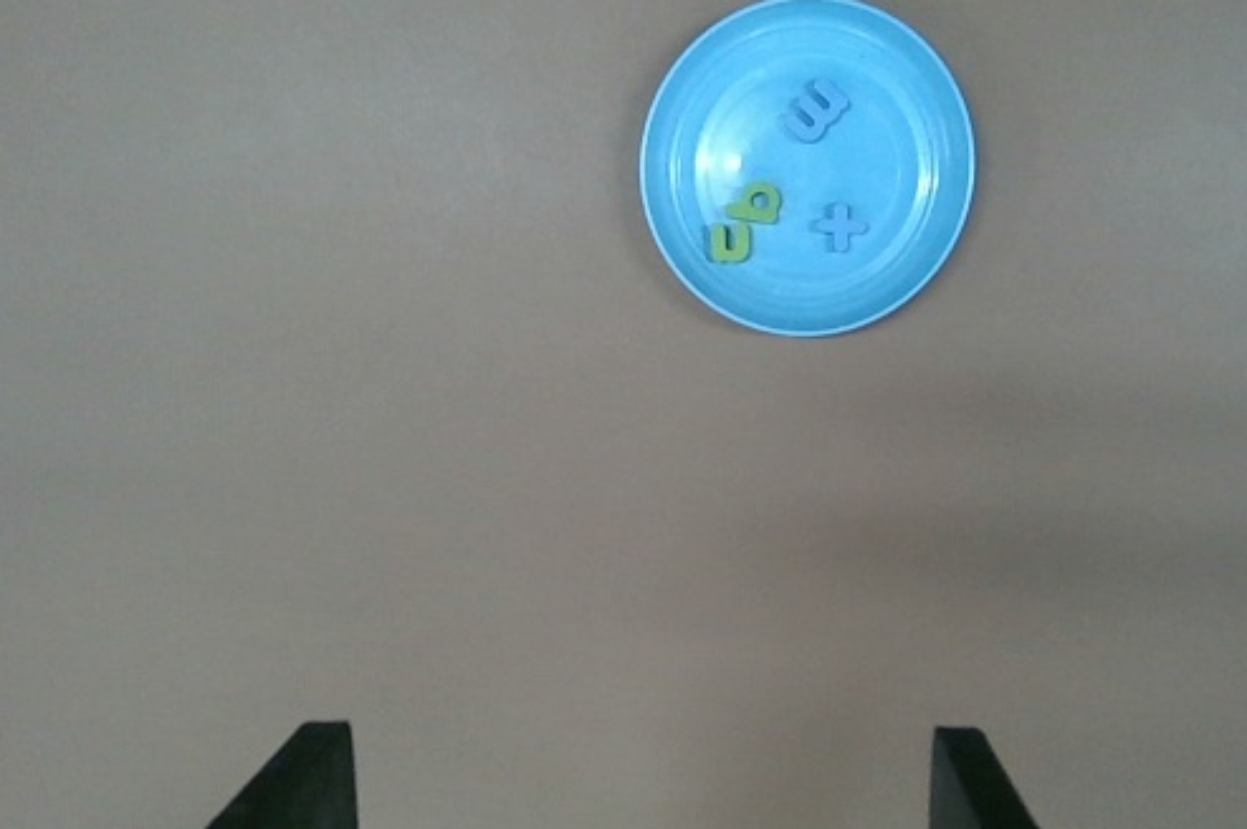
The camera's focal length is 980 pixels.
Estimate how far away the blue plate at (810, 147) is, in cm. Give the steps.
Physical span ≈ 19.9 cm
Edge pixels: (688, 285), (927, 46)
Span in the image = √((927 - 688)² + (285 - 46)²) = 338 px
Distance = focal length × physical span / span in the image = 980 × 19.9 / 338 = 57.7 cm
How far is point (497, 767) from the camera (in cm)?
68.3
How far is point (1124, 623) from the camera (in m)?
0.651
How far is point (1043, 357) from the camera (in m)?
0.624
